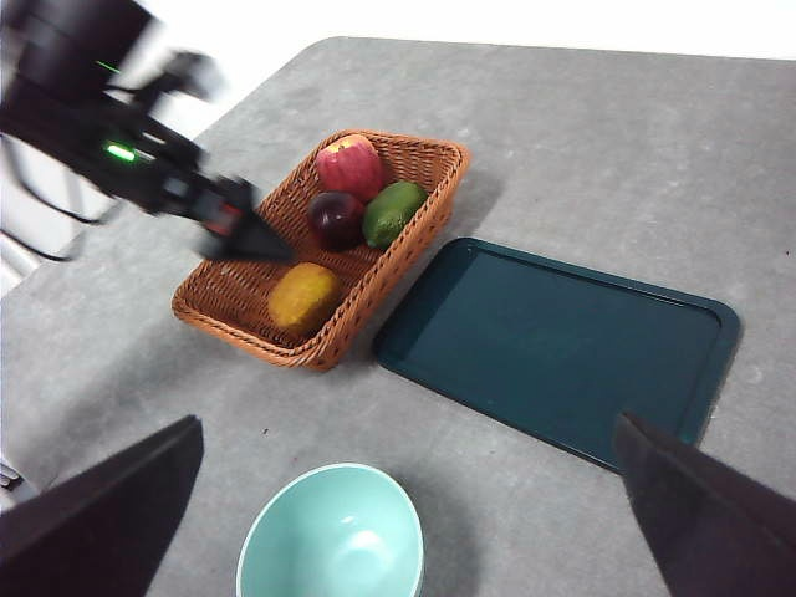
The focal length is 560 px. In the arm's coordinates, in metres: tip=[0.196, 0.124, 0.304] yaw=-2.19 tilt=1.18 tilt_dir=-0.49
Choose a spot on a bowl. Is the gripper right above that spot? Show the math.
Bowl: at (338, 534)
Where the gripper would land: below the picture
Gap right in the picture ≈ -0.133 m
Gap up in the picture ≈ 0.098 m
Picture right, in the arm's axes = (cos(yaw), sin(yaw)) = (cos(-2.19), sin(-2.19)) = (-0.580, -0.814)
Picture up, in the arm's axes = (-sin(yaw), cos(yaw)) = (0.814, -0.580)
Move = gap right · picture right + gap up · picture up = -0.133 · (-0.580, -0.814) + 0.098 · (0.814, -0.580) = (0.157, 0.051) m
Target = tip + move = (0.196, 0.124) + (0.157, 0.051) = (0.353, 0.175) m
Distance to move = √(0.157² + 0.051²) = 0.165 m
Lined up (within 0.02 m)? 0.165 ≥ 0.02, so no
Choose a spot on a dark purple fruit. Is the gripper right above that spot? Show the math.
Dark purple fruit: at (336, 212)
Where the gripper would land: below the picture
Gap right in the picture ≈ -0.132 m
Gap up in the picture ≈ 0.380 m
Picture right, in the arm's axes = (cos(yaw), sin(yaw)) = (cos(-2.19), sin(-2.19)) = (-0.580, -0.814)
Picture up, in the arm's axes = (-sin(yaw), cos(yaw)) = (0.814, -0.580)
Move = gap right · picture right + gap up · picture up = -0.132 · (-0.580, -0.814) + 0.380 · (0.814, -0.580) = (0.386, -0.113) m
Target = tip + move = (0.196, 0.124) + (0.386, -0.113) = (0.582, 0.011) m
Distance to move = √(0.386² + (-0.113)²) = 0.402 m
Lined up (within 0.02 m)? 0.402 ≥ 0.02, so no
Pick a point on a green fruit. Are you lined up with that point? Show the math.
Green fruit: at (396, 204)
Where the gripper would land: below the picture
Gap right in the picture ≈ -0.073 m
Gap up in the picture ≈ 0.378 m
Picture right, in the arm's axes = (cos(yaw), sin(yaw)) = (cos(-2.19), sin(-2.19)) = (-0.580, -0.814)
Picture up, in the arm's axes = (-sin(yaw), cos(yaw)) = (0.814, -0.580)
Move = gap right · picture right + gap up · picture up = -0.073 · (-0.580, -0.814) + 0.378 · (0.814, -0.580) = (0.350, -0.160) m
Target = tip + move = (0.196, 0.124) + (0.350, -0.160) = (0.546, -0.036) m
Distance to move = √(0.350² + (-0.160)²) = 0.385 m
Lined up (within 0.02 m)? 0.385 ≥ 0.02, so no
